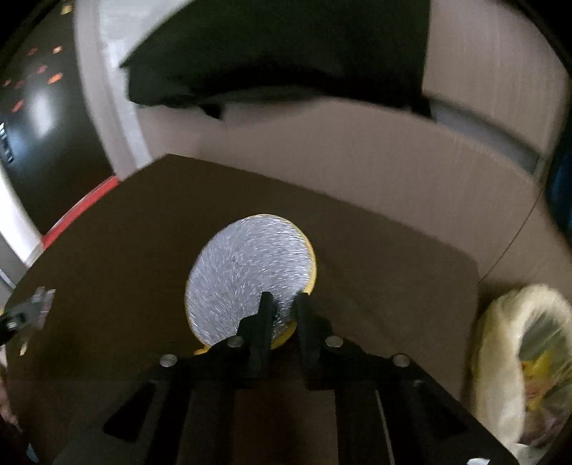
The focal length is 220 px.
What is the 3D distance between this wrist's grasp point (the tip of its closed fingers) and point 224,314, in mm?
42

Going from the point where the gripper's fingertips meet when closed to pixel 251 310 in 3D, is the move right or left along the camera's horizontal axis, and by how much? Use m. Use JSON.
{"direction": "left", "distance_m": 0.022}

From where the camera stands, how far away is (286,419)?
10.7cm

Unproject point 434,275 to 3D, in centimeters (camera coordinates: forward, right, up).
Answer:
(17.4, 14.4, -3.1)

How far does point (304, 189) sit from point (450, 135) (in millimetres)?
189

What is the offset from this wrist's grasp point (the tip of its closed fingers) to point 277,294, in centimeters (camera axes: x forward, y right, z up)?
(0.3, -0.5, 0.5)

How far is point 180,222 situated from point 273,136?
174mm

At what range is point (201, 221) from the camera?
0.239 m

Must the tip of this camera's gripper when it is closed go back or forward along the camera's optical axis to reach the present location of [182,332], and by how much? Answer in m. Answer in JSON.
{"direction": "forward", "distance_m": 0.020}

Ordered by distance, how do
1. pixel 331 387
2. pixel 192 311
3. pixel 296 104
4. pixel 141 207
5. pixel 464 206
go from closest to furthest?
1. pixel 331 387
2. pixel 192 311
3. pixel 464 206
4. pixel 296 104
5. pixel 141 207

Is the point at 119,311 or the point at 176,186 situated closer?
the point at 119,311

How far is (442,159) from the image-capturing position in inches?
6.58

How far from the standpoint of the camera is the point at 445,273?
0.174 metres

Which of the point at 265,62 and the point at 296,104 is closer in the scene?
the point at 265,62

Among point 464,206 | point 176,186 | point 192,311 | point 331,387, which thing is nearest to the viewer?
point 331,387

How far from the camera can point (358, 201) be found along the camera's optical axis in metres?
0.271

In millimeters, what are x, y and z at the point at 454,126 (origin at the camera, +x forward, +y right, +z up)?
(144, 167, 113)

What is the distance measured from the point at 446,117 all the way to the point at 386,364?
22.2 centimetres

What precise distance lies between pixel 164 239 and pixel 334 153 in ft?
0.737

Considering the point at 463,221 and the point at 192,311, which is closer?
the point at 192,311

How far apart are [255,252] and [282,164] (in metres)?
0.207

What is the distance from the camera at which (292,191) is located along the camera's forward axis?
272 mm

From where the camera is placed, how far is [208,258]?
0.159 metres

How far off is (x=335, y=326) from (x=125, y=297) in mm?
195

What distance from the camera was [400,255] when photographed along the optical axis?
19.3 centimetres

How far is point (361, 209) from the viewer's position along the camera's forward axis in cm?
24.5

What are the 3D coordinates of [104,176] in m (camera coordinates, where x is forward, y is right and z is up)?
(1.488, -1.696, 0.619)
